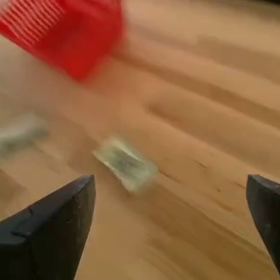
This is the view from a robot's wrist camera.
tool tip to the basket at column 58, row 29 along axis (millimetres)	271
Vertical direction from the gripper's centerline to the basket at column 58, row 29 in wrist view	up
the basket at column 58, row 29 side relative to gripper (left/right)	left
